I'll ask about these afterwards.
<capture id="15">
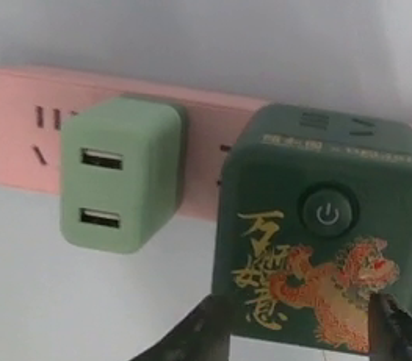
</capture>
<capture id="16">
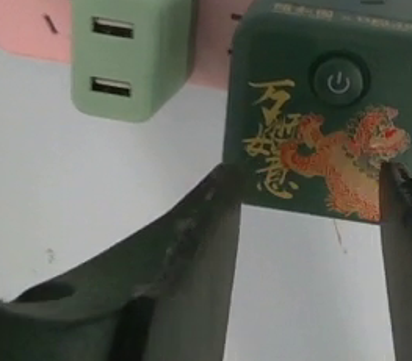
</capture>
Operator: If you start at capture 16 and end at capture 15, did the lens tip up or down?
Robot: up
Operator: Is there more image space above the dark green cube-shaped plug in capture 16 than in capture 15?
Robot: no
